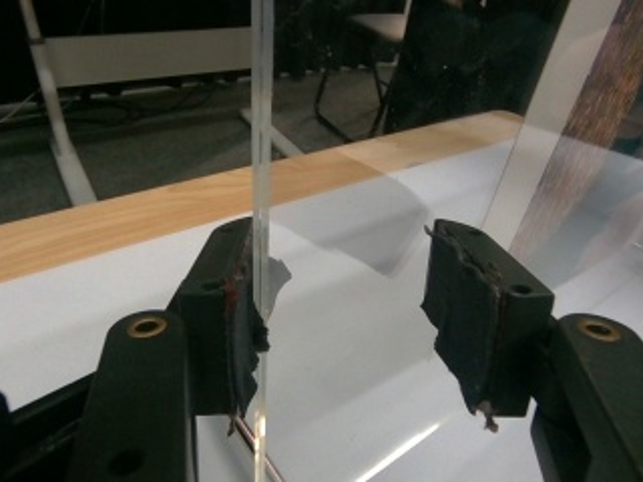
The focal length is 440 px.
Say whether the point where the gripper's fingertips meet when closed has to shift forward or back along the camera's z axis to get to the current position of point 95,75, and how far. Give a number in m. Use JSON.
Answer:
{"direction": "forward", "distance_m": 1.347}

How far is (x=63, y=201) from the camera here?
1325 millimetres

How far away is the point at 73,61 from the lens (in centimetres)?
139.2

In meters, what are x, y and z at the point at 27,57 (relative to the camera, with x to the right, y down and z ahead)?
(-1.159, -0.724, 1.661)

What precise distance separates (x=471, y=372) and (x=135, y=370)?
0.194 feet

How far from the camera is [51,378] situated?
197mm

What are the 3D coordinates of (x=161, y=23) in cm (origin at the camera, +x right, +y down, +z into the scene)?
(-66.0, -89.9, 176.8)

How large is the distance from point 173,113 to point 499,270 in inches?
79.26

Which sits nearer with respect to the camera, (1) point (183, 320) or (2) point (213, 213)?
(1) point (183, 320)

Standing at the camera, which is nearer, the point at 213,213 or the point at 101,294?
the point at 101,294

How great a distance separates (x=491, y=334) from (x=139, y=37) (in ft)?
5.593

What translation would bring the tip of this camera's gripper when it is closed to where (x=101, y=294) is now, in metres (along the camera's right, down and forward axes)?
(-0.130, 0.028, 0.129)

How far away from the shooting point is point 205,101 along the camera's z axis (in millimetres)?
2031

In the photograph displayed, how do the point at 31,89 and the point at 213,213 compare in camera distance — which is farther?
the point at 31,89

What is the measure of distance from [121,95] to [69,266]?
78.00 inches

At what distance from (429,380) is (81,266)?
0.684ft

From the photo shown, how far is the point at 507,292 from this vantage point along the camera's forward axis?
7.4 cm

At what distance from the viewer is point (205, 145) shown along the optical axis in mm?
1711

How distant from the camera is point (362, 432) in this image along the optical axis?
0.648 ft

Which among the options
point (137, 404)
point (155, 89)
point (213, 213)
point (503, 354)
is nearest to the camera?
point (137, 404)

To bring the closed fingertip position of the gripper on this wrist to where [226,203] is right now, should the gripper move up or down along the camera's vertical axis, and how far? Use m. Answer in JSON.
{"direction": "up", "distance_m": 0.033}

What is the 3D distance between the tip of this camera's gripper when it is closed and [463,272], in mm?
34

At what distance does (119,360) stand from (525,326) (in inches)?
2.56

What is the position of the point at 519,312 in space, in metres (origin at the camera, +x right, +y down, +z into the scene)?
(0.033, 0.012, 0.074)

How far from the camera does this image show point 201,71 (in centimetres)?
167.5

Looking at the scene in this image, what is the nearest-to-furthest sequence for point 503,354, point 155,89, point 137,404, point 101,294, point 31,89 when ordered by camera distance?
point 137,404 < point 503,354 < point 101,294 < point 31,89 < point 155,89

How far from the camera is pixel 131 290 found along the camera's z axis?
0.246 m
